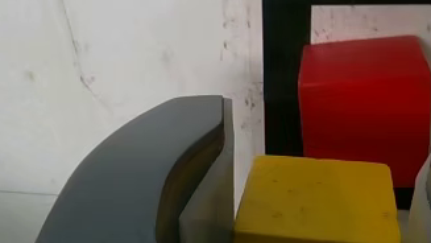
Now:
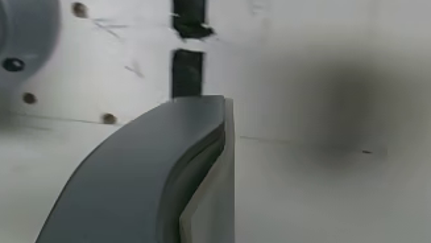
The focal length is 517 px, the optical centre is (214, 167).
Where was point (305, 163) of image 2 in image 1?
hidden
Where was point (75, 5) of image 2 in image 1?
out of view
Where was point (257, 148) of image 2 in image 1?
[9, 201]
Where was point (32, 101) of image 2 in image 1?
out of view
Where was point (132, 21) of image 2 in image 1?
out of view
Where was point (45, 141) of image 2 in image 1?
out of view
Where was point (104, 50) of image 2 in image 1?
out of view
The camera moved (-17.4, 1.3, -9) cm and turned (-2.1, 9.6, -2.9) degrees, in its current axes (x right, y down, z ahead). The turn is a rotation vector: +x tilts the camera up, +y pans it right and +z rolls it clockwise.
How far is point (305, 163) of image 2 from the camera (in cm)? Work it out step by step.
Same point in image 1: hidden, so can't triangulate
Depth by eye ≈ 33.2 cm
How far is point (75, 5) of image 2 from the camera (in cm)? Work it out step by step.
Same point in image 1: out of view, so can't triangulate
Depth by eye ≈ 28.8 cm
